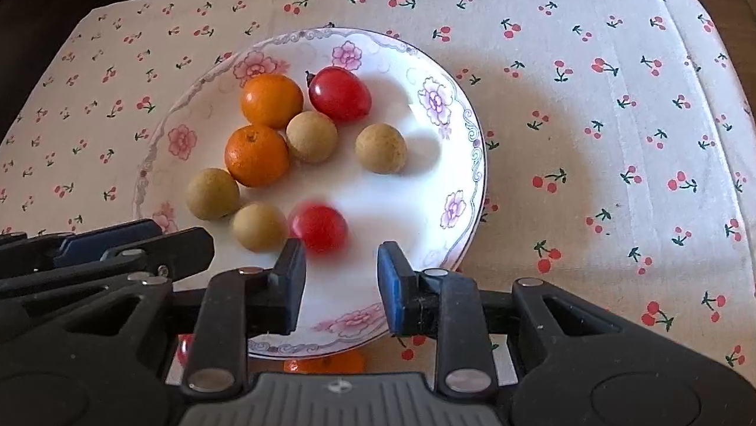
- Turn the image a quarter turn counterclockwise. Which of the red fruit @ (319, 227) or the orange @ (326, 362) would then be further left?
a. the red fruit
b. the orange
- a
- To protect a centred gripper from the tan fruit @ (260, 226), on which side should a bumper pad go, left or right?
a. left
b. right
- a
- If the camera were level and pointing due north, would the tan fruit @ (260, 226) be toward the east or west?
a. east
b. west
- b
